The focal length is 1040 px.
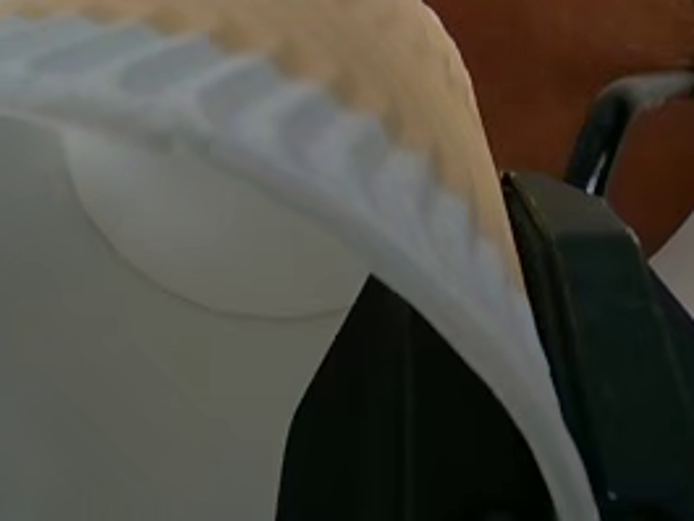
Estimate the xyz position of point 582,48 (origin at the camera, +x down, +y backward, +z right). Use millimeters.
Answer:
(-52, -247, 58)

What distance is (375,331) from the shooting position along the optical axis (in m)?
0.071

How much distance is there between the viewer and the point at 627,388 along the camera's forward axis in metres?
0.064

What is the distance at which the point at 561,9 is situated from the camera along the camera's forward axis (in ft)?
0.809

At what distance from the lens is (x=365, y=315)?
7.2 centimetres

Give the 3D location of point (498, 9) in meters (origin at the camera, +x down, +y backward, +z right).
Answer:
(-0.063, -0.252, 0.038)

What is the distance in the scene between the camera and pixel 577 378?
0.211ft

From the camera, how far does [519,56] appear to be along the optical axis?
0.252 m

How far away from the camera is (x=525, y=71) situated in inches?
9.95

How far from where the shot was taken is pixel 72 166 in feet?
0.409

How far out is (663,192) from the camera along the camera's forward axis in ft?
0.819
